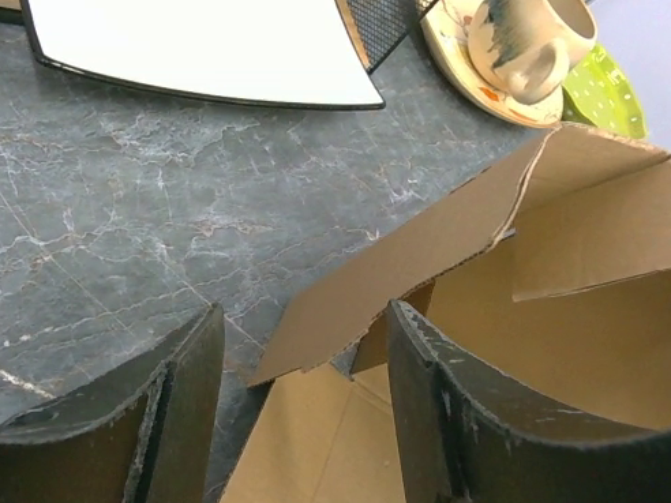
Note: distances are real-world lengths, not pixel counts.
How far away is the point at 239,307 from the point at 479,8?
0.374 metres

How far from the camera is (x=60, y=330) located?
0.746ft

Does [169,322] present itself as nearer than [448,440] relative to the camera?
No

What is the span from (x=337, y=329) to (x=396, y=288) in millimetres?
34

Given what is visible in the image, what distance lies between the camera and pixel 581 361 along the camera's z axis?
27.6 cm

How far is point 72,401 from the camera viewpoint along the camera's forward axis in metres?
0.082

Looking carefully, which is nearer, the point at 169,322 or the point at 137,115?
the point at 169,322

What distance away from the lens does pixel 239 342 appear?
274mm

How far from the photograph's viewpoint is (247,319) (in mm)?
282

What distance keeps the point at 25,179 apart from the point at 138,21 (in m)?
0.106

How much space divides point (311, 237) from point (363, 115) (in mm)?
129

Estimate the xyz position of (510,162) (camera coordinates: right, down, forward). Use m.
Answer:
(0.061, -0.031, 0.189)

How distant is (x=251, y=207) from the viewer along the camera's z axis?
31.3cm

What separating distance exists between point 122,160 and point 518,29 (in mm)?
356

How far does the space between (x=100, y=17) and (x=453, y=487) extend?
280 millimetres

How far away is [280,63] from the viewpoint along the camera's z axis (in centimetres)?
33.2

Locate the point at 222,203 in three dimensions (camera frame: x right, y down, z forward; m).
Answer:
(-0.064, -0.027, 0.303)

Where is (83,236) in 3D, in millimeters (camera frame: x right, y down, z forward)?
(-121, -7, 250)

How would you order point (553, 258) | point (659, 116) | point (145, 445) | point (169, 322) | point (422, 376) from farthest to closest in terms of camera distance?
point (659, 116), point (169, 322), point (553, 258), point (422, 376), point (145, 445)

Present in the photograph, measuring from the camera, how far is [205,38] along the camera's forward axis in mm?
306

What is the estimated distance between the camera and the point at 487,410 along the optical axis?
0.256ft

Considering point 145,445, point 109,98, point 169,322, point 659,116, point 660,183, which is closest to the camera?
point 145,445
